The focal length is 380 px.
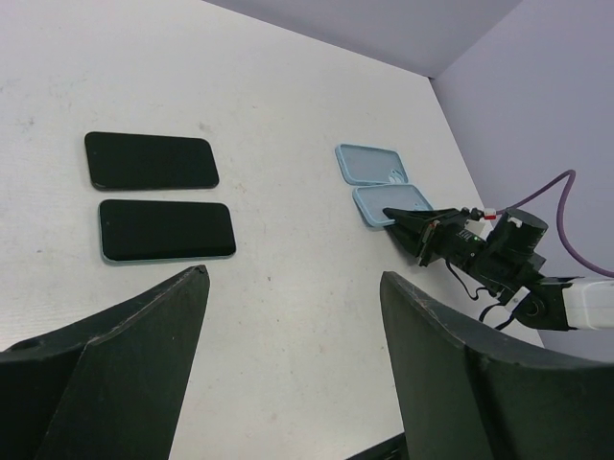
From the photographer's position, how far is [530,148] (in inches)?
31.28

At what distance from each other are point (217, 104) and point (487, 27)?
0.685 metres

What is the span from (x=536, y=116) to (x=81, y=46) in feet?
2.712

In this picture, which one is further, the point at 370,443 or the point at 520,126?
the point at 520,126

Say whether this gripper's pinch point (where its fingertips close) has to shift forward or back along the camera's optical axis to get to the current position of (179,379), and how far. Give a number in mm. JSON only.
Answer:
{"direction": "back", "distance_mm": 30}

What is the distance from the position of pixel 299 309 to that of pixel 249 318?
0.070 m

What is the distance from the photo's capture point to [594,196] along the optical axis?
705 mm

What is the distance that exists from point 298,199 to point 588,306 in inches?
14.92

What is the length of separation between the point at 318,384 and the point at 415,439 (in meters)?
0.369

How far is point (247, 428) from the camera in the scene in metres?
0.386

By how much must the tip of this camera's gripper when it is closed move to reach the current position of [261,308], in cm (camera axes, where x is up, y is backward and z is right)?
(-7.0, -29.8, -4.7)

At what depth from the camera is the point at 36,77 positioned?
41.0 cm

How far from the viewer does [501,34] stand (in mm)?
838

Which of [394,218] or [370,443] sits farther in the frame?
[394,218]

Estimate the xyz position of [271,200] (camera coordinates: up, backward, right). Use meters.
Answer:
(0.046, -0.517, -0.046)

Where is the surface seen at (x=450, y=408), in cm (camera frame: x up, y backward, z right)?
(-3.6, -7.7, 3.0)

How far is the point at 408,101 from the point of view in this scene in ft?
2.701

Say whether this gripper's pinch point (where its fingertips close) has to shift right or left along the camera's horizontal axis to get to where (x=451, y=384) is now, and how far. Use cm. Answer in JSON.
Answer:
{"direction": "right", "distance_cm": 3.5}

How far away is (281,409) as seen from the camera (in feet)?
1.351

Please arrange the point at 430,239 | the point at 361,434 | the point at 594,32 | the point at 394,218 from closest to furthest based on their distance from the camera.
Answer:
the point at 361,434 → the point at 430,239 → the point at 394,218 → the point at 594,32

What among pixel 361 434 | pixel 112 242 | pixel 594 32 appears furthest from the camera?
pixel 594 32

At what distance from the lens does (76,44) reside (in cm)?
45.1

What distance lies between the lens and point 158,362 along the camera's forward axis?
0.335 ft

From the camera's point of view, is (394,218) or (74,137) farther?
(394,218)

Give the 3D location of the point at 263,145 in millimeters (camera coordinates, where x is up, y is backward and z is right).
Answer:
(130, -548, -60)

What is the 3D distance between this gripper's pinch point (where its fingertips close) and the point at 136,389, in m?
0.073

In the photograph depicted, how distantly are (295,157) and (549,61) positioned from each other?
59.6 cm
